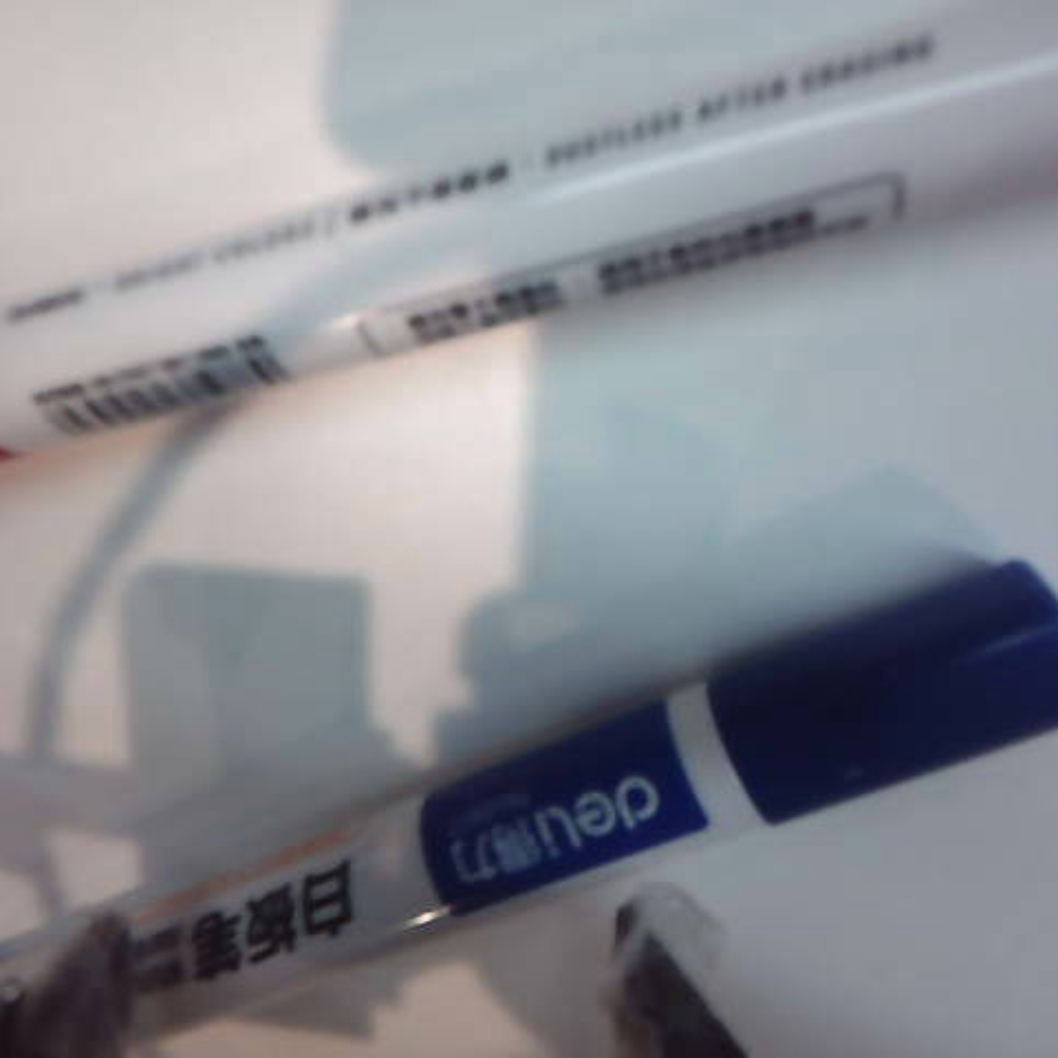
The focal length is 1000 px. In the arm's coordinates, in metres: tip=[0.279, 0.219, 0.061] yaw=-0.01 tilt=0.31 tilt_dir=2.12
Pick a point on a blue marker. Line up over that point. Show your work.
Blue marker: at (924, 684)
Spot straight below the gripper: (402, 853)
Offset right in the picture ≈ 0.048 m
Offset up in the picture ≈ 0.024 m
Picture right, in the arm's axes = (cos(yaw), sin(yaw)) = (cos(-0.01), sin(-0.01)) = (1.000, -0.010)
Picture up, in the arm's axes = (-sin(yaw), cos(yaw)) = (0.010, 1.000)
Move = offset right × picture right + offset up × picture up = 0.048 × (1.000, -0.010) + 0.024 × (0.010, 1.000) = (0.048, 0.024) m
Target = tip + move = (0.279, 0.219) + (0.048, 0.024) = (0.327, 0.243) m
Length of the move = √(0.048² + 0.024²) = 0.054 m
Already lined up (within 0.02 m)? 0.054 ≥ 0.02, so no
